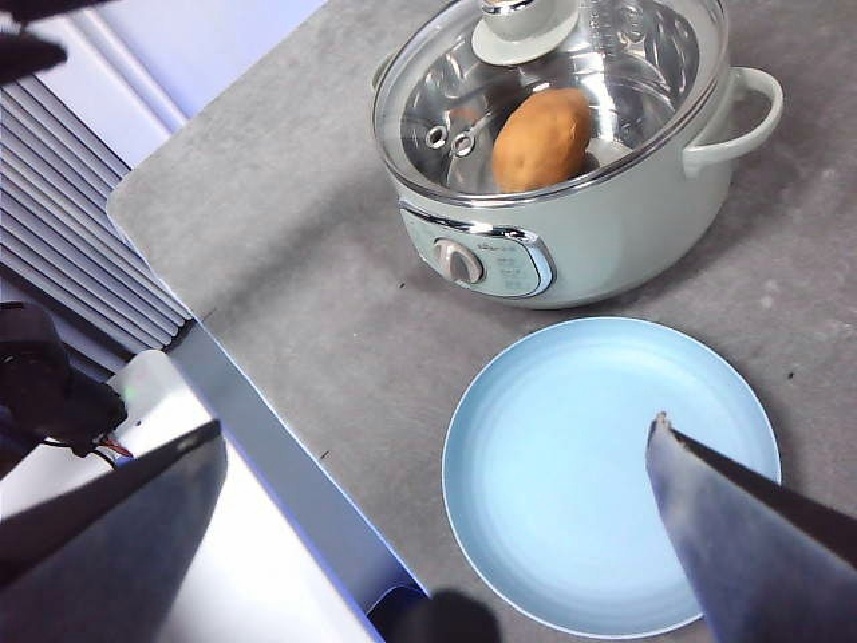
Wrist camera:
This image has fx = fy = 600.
Query: Sorting the round knob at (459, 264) and the lid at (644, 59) by pixel row counted from the top, largest first, which ends up first in the list: the lid or the round knob?
Result: the round knob
Query: Drawing a vertical divider line midway between the round knob and the lid, which side of it is the lid on, right or left?
Result: right
Query: Going straight to the lid from the round knob, does the wrist move toward the image's right or left side?
Result: right
Query: If the screen darkens row by row starting at the bottom, which of the round knob or the lid goes dark first?
Result: the round knob
